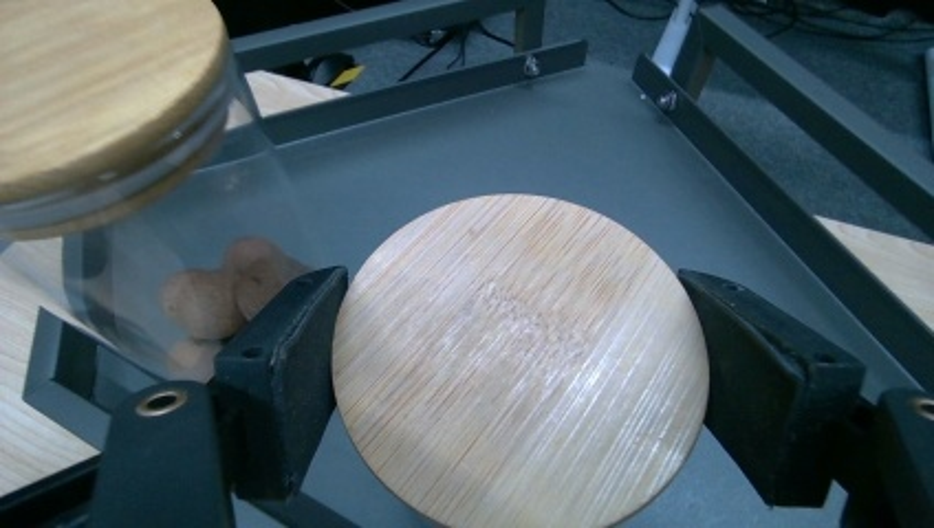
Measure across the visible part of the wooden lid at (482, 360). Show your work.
Actual size ≈ 6.6 cm
Edge pixels: (333, 360), (706, 360)
Apparent size = 706 − 333 = 373 px
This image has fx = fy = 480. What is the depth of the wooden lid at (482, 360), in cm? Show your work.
Distance = focal length × actual size / apparent size = 480 × 6.6 / 373 = 8.5 cm
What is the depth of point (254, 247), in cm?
10.9
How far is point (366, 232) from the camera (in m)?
0.222
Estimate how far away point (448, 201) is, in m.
0.231
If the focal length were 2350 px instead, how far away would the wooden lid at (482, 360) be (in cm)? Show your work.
Distance = focal length × actual size / apparent size = 2350 × 6.6 / 373 = 41.6 cm
